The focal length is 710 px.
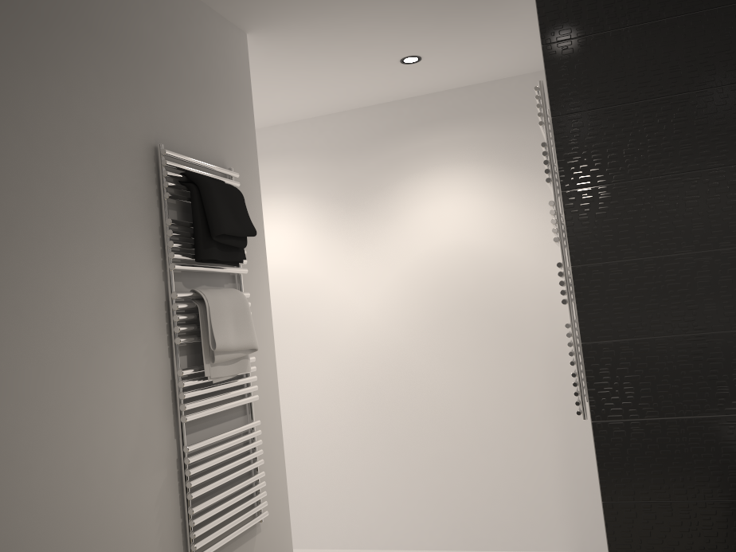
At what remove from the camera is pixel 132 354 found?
1990mm

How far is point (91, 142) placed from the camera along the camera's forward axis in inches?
75.4

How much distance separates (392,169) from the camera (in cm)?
406

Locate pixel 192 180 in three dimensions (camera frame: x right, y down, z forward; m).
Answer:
(-0.57, -0.31, 2.27)

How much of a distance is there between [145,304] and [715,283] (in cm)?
188

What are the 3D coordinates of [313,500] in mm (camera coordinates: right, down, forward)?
(-319, 1310, 4170)

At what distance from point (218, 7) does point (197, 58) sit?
0.29m

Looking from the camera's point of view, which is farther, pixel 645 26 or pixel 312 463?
pixel 312 463

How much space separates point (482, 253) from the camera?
3.89 m

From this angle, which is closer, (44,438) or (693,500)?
(44,438)

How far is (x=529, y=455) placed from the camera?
3.79 metres

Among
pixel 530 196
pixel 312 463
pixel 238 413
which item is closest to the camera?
pixel 238 413

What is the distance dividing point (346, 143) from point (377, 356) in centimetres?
126

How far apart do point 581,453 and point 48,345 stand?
2.85 m

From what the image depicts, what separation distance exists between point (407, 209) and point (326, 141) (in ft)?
2.16

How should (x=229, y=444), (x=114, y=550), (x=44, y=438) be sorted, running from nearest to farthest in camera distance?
(x=44, y=438) < (x=114, y=550) < (x=229, y=444)

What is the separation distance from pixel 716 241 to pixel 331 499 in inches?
103

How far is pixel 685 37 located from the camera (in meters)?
2.49

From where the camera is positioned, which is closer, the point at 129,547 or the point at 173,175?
the point at 129,547

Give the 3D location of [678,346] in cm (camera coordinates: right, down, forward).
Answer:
(107, 24, 248)

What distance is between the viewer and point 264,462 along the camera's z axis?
2.56 m

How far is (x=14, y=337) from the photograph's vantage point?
5.25 ft

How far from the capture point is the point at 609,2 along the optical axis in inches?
101
